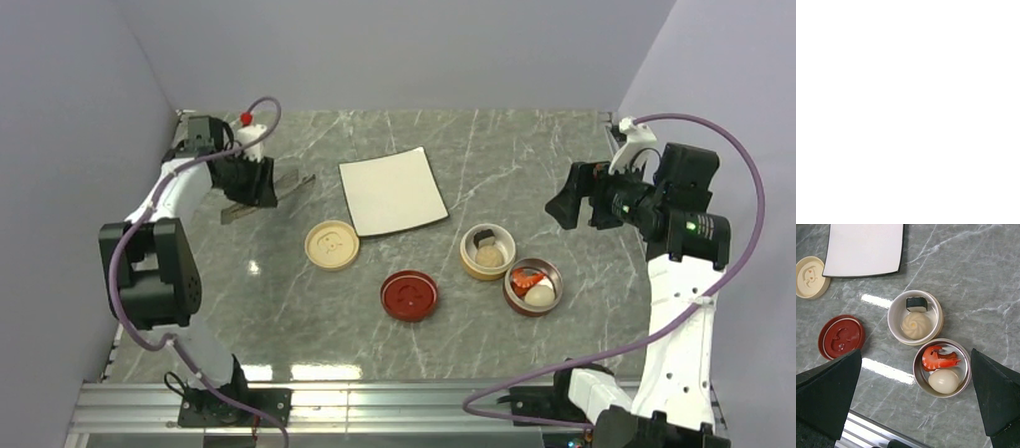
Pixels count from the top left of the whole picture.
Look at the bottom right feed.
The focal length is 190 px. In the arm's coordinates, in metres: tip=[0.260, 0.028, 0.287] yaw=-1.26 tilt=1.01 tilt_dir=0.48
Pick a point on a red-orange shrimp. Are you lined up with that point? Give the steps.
Red-orange shrimp: pixel (930, 359)
Where the gripper would land if lowered vertically: (951, 352)
Offset right in the image ≈ -0.040 m
Offset up in the image ≈ -0.012 m
Image right, in the arm's axes = (cos(yaw), sin(yaw)) = (cos(-1.26), sin(-1.26)) = (0.306, -0.952)
Image up, in the arm's axes = (-sin(yaw), cos(yaw)) = (0.952, 0.306)
Move = offset right × image right + offset up × image up = -0.040 × (0.306, -0.952) + (-0.012) × (0.952, 0.306) = (-0.024, 0.034) m
Target = tip + move = (0.260, 0.028) + (-0.024, 0.034) = (0.236, 0.062) m
Length of the move = √((-0.024)² + 0.034²) = 0.042 m
Lined up (within 0.02 m)? 0.042 ≥ 0.02, so no
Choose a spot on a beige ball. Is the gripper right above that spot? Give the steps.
Beige ball: pixel (914, 324)
Where the gripper would land if lowered vertically: (951, 352)
Offset right in the image ≈ -0.073 m
Offset up in the image ≈ 0.057 m
Image right, in the arm's axes = (cos(yaw), sin(yaw)) = (cos(-1.26), sin(-1.26)) = (0.306, -0.952)
Image up, in the arm's axes = (-sin(yaw), cos(yaw)) = (0.952, 0.306)
Move = offset right × image right + offset up × image up = -0.073 × (0.306, -0.952) + 0.057 × (0.952, 0.306) = (0.032, 0.087) m
Target = tip + move = (0.260, 0.028) + (0.032, 0.087) = (0.292, 0.115) m
Length of the move = √(0.032² + 0.087²) = 0.093 m
Lined up (within 0.02 m)? 0.093 ≥ 0.02, so no
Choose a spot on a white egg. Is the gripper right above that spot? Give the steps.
White egg: pixel (943, 381)
Where the gripper would land if lowered vertically: (951, 352)
Offset right in the image ≈ -0.015 m
Offset up in the image ≈ -0.055 m
Image right, in the arm's axes = (cos(yaw), sin(yaw)) = (cos(-1.26), sin(-1.26)) = (0.306, -0.952)
Image up, in the arm's axes = (-sin(yaw), cos(yaw)) = (0.952, 0.306)
Move = offset right × image right + offset up × image up = -0.015 × (0.306, -0.952) + (-0.055) × (0.952, 0.306) = (-0.057, -0.003) m
Target = tip + move = (0.260, 0.028) + (-0.057, -0.003) = (0.203, 0.025) m
Length of the move = √((-0.057)² + (-0.003)²) = 0.057 m
Lined up (within 0.02 m)? 0.057 ≥ 0.02, so no
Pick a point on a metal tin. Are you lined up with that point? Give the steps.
Metal tin: pixel (966, 367)
Where the gripper would land if lowered vertically: (951, 352)
Offset right in the image ≈ 0.029 m
Offset up in the image ≈ -0.031 m
Image right, in the arm's axes = (cos(yaw), sin(yaw)) = (cos(-1.26), sin(-1.26)) = (0.306, -0.952)
Image up, in the arm's axes = (-sin(yaw), cos(yaw)) = (0.952, 0.306)
Move = offset right × image right + offset up × image up = 0.029 × (0.306, -0.952) + (-0.031) × (0.952, 0.306) = (-0.021, -0.037) m
Target = tip + move = (0.260, 0.028) + (-0.021, -0.037) = (0.239, -0.009) m
Length of the move = √((-0.021)² + (-0.037)²) = 0.043 m
Lined up (within 0.02 m)? 0.043 ≥ 0.02, so no
